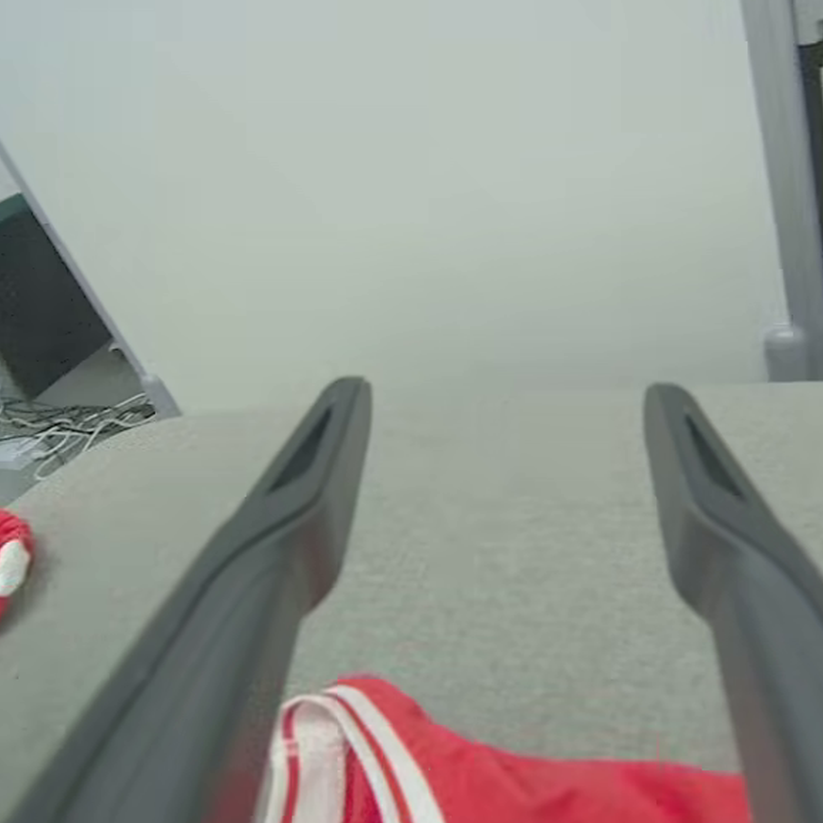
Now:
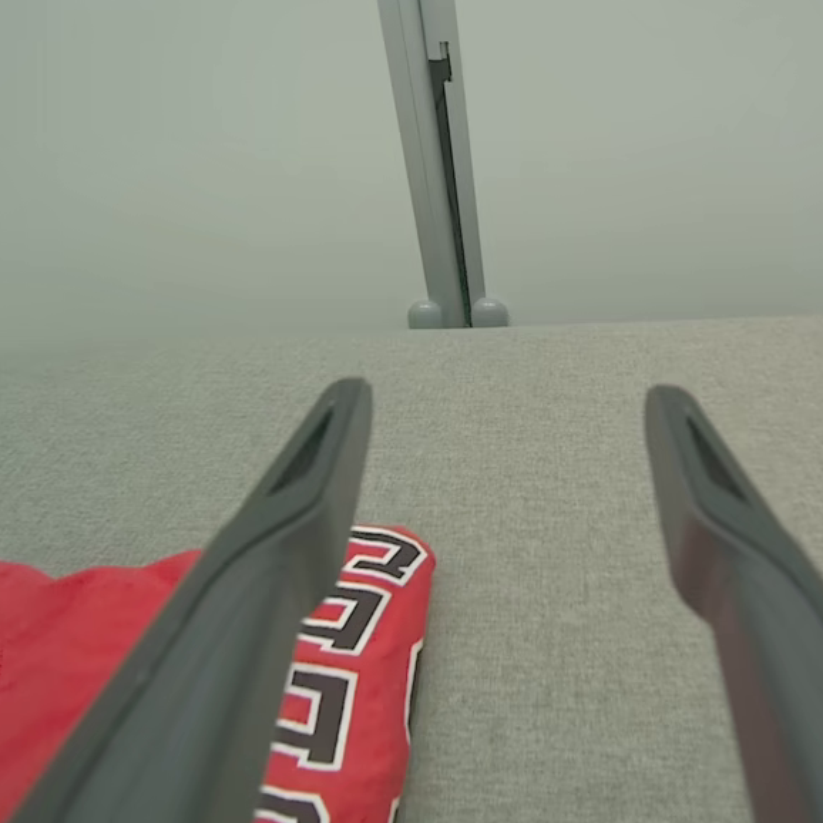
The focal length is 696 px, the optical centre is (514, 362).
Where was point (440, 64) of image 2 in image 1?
[815, 48]
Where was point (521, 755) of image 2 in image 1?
out of view
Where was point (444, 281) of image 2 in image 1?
[811, 302]
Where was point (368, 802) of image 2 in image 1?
out of view
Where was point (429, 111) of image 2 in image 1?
[798, 105]
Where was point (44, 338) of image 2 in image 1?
[393, 370]
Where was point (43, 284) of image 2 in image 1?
[392, 320]
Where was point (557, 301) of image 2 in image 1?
out of view
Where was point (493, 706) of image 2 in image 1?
out of view
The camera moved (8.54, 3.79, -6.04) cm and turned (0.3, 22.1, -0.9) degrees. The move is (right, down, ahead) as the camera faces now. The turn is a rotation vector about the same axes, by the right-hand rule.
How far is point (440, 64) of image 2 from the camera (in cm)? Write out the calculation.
In image 1: (815, 48)
Lens distortion: small
Corrected for the turn = (815, 48) rotated by (-0.3, -22.1, 0.9) degrees = (534, 81)
Disparity in x = 534 − 440 = 94 px
Pixels from centre = 534 − 514 = 20 px
Depth = (focal length × move right − pixels from centre × move ahead) ÷ disparity = (696 × 8.54 − 20 × (-6.04)) ÷ 94 = (5943.84 − (-120.8)) ÷ 94 = 6064.64 ÷ 94 = 64.5 cm
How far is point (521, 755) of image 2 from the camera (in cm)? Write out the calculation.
In image 1: out of view, so can't triangulate
Depth ≈ 20.7 cm
